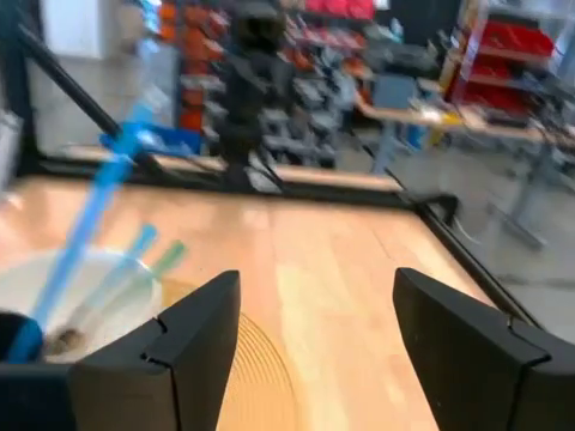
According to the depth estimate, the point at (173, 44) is 8.0 ft from the camera.
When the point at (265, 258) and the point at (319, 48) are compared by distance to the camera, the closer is the point at (265, 258).
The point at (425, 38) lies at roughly 13.7 ft from the camera.
